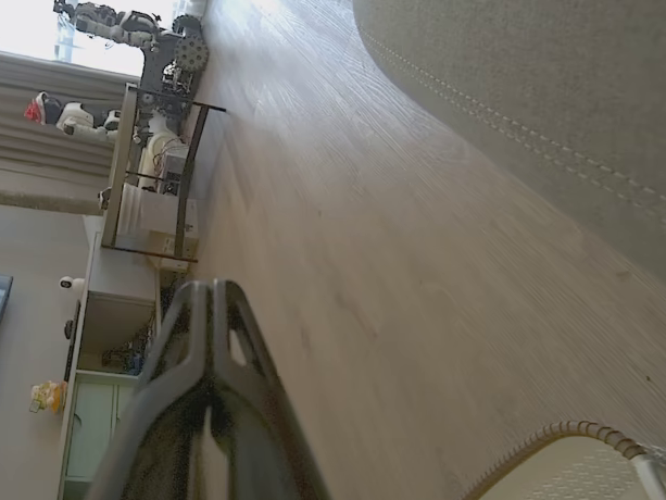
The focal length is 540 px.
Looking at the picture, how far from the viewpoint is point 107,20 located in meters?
2.865

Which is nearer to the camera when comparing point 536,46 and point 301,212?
point 536,46

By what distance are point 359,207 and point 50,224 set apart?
8.362 feet

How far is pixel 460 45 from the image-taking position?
35.0cm

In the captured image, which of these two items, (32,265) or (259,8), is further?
(32,265)

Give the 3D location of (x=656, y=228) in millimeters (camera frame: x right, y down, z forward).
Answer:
(131, -10, 259)

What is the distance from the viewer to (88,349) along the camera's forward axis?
231.6 cm

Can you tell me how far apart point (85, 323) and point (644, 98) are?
7.748 ft

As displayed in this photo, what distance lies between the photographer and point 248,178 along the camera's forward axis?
186.3cm

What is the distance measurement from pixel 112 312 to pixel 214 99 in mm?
1156

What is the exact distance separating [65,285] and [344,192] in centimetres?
194.0

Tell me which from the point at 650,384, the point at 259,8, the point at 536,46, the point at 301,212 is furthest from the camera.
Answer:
the point at 259,8

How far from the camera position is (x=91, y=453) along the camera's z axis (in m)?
1.695

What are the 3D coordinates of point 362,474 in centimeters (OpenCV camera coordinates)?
(4.2, 37.7, 97.3)

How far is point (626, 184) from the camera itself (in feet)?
0.859

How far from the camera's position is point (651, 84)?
24.0 centimetres

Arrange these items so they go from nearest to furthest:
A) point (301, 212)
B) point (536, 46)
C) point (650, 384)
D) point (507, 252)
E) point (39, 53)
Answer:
point (536, 46) < point (650, 384) < point (507, 252) < point (301, 212) < point (39, 53)

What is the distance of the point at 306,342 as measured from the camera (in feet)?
4.083

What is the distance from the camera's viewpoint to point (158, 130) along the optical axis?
3121 mm

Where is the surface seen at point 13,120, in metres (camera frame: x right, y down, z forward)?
(-2.161, -0.882, 3.267)

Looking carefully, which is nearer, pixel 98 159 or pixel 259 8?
pixel 259 8

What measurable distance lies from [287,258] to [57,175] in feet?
9.156

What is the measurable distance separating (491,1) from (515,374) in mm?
478
